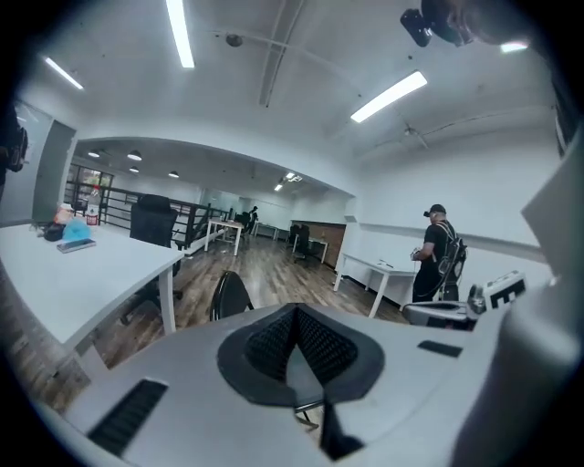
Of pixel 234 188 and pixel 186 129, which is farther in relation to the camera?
pixel 234 188

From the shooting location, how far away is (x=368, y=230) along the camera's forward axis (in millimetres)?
3077

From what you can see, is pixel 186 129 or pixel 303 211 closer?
pixel 186 129

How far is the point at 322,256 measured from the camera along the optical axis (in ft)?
15.450

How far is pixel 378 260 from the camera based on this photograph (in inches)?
105.32

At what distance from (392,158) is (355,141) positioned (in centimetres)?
97.6

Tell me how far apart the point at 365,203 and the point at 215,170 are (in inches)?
205.51

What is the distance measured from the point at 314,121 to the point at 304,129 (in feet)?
1.214

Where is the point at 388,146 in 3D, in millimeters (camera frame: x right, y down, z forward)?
(2203, -2095, 2553)

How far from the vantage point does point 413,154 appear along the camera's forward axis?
6.561ft

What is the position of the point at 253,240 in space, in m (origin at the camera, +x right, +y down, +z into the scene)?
(-1.790, 0.230, 5.816)

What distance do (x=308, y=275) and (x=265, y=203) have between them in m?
3.446

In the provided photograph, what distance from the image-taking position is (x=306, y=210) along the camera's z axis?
18.770 feet

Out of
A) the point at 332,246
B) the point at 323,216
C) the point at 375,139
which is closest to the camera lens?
the point at 375,139

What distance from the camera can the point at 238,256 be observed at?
3215 mm

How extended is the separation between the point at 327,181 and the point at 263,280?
251.3cm

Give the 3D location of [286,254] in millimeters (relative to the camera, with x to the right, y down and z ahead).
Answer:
(-295, 687, 4700)

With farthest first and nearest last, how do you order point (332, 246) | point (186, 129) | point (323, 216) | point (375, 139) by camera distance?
point (323, 216) → point (332, 246) → point (375, 139) → point (186, 129)

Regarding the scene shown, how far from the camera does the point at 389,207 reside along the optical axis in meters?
2.539

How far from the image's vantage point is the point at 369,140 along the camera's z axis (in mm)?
2589

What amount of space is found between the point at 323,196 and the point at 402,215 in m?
3.460

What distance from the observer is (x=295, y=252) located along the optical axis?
5516 millimetres
